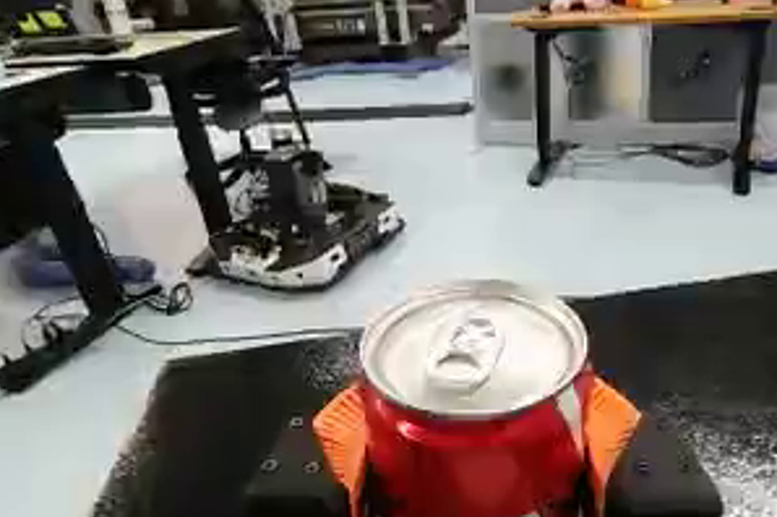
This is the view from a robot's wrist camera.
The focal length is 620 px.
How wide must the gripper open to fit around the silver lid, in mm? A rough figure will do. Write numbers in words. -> fifty-five millimetres
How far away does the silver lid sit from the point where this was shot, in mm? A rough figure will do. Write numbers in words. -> one hundred fifty-two millimetres
